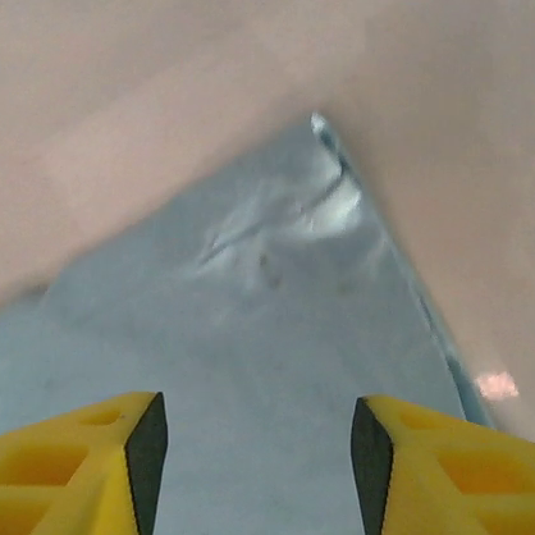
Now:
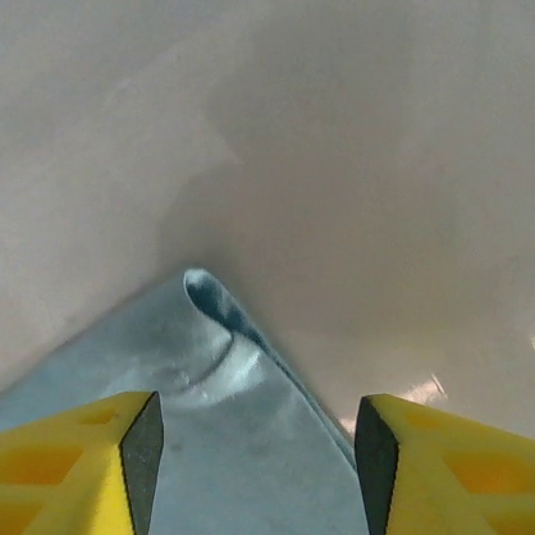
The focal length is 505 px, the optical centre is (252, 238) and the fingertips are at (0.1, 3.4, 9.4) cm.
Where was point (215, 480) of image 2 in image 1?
[304, 313]
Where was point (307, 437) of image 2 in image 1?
[389, 280]
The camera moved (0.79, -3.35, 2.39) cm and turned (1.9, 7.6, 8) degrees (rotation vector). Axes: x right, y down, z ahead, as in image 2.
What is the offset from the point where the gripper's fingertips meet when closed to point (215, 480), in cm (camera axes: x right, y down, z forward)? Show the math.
Same point in image 1: (304, 313)
Lens distortion: small
Corrected for the turn = (304, 313) rotated by (-1.9, -7.6, -8) degrees = (248, 326)
Parallax in y = 326 - 480 = -154 px
Pixels from centre = 326 - 238 = 88 px
Depth = (focal length × move down - pixels from centre × move ahead) / parallax = (505 × (-3.35) - 88 × 2.39) / (-154) = (-1691.75 - 210.32) / (-154) = -1902.07 / (-154) = 12.4 cm
Right of the camera = (x - centre x) × depth / focal length = (215 - 252) × 12.4 / 505 = -0.9 cm
Down from the camera = (y - centre y) × depth / focal length = (480 - 238) × 12.4 / 505 = 5.9 cm
Offset = (right, down, depth) - fingertips = (-0.9, 5.9, 12.4) - (0.1, 3.4, 9.4) = (-1.0, 2.5, 3.0) cm
Between the fingers? no
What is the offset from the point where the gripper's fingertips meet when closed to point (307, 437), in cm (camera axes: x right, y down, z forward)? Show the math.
Same point in image 1: (389, 280)
Lens distortion: small
Corrected for the turn = (389, 280) rotated by (-1.9, -7.6, -8) degrees = (325, 281)
Parallax in y = 281 - 437 = -156 px
Pixels from centre = 281 - 238 = 43 px
Depth = (focal length × move down - pixels from centre × move ahead) / parallax = (505 × (-3.35) - 43 × 2.39) / (-156) = (-1691.75 - 102.77) / (-156) = -1794.52 / (-156) = 11.5 cm
Right of the camera = (x - centre x) × depth / focal length = (307 - 252) × 11.5 / 505 = 1.3 cm
Down from the camera = (y - centre y) × depth / focal length = (437 - 238) × 11.5 / 505 = 4.5 cm
Offset = (right, down, depth) - fingertips = (1.3, 4.5, 11.5) - (0.1, 3.4, 9.4) = (1.2, 1.1, 2.1) cm
Between the fingers? no
